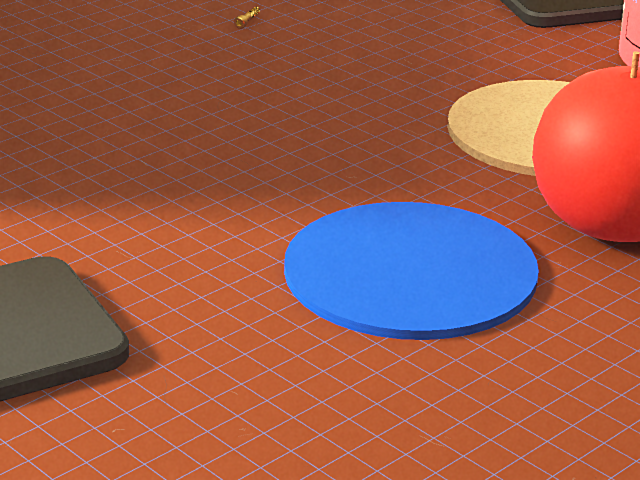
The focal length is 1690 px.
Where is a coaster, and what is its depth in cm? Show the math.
Location: (411, 270)
Edges: (284, 271), (537, 271)
Apparent size = 537 - 284 = 253 px
Physical size: about 9.6 cm
Depth = focal length * physical size / apparent size = 1690 * 9.6 / 253 = 64.1 cm
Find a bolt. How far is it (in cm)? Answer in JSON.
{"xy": [245, 18], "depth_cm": 85.7}
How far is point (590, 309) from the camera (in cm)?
62.9
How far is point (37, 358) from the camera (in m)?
0.58
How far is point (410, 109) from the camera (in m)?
0.78
